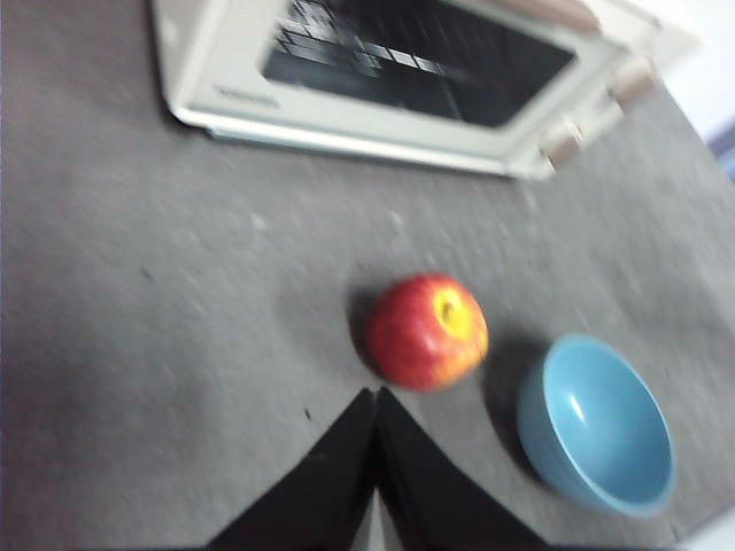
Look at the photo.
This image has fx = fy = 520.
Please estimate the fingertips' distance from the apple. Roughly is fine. Around 7 inches.
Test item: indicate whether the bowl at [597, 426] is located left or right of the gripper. Right.
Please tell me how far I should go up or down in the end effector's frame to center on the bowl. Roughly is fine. Down: 7 inches.
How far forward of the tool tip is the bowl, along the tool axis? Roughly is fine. Around 10 inches.
